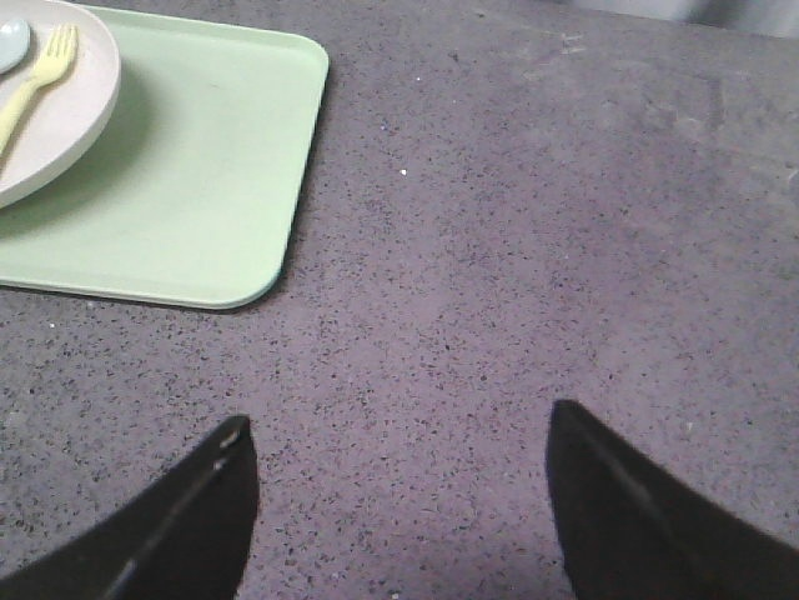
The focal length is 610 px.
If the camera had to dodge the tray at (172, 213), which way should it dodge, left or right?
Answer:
right
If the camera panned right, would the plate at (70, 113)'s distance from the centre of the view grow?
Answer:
yes
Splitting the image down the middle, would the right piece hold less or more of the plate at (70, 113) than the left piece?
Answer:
less
